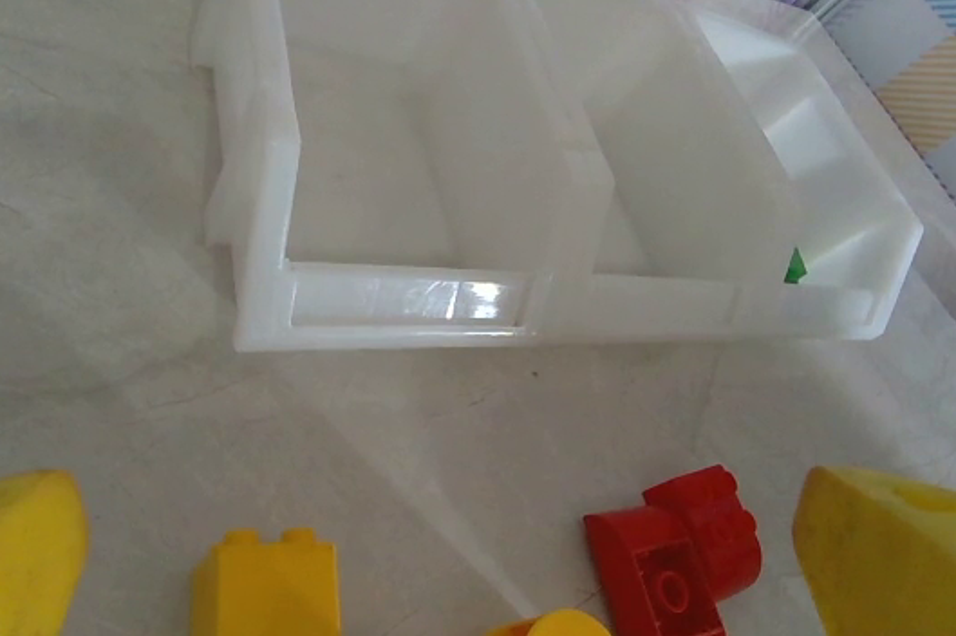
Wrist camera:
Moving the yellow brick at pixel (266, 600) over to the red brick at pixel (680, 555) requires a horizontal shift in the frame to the right.
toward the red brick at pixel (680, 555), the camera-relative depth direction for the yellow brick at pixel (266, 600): farther
